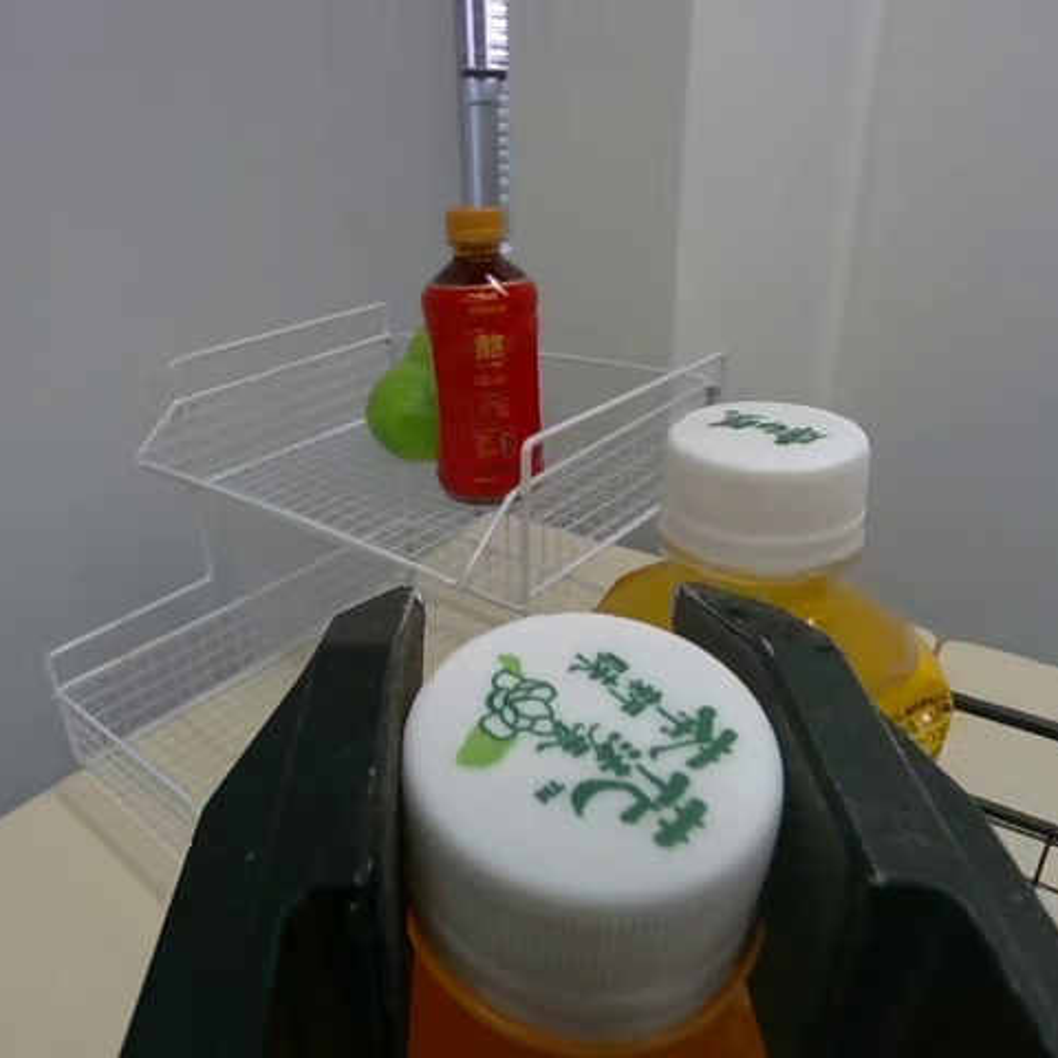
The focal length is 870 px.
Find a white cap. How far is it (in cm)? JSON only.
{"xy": [594, 770], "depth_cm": 6.7}
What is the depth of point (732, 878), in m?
0.06
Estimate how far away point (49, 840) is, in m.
0.47
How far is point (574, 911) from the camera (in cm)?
6.0
